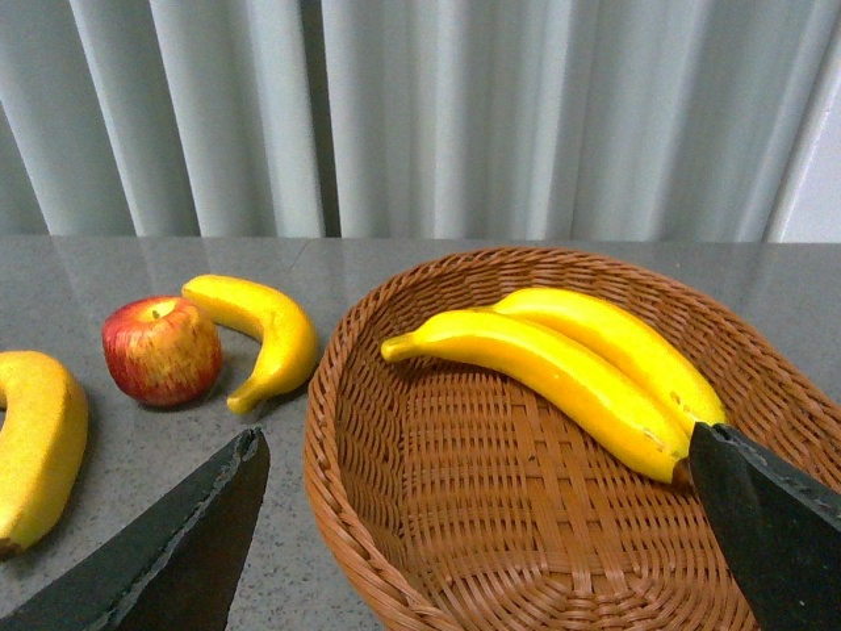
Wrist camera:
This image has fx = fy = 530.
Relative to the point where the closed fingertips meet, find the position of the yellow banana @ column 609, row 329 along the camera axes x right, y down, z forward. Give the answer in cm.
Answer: (11.9, -1.7, 25.2)
